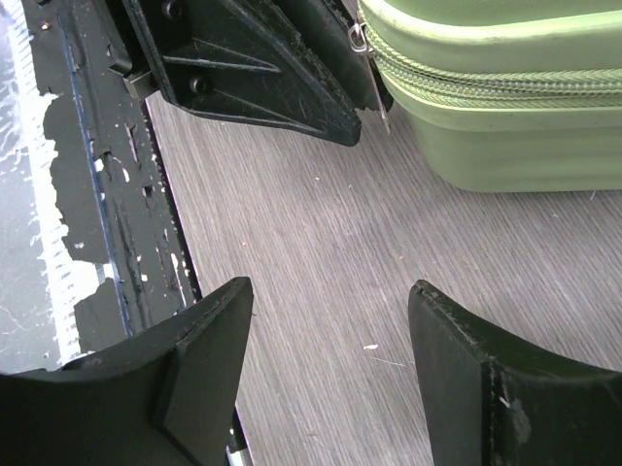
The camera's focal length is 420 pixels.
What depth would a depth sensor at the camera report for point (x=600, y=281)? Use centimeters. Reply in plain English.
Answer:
The photo places point (x=600, y=281) at a depth of 19.9 centimeters.
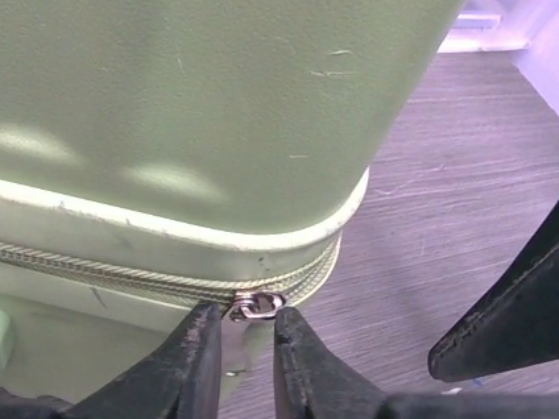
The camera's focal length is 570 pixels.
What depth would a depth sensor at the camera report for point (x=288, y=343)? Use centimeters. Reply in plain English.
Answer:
The photo places point (x=288, y=343) at a depth of 11.2 centimeters.
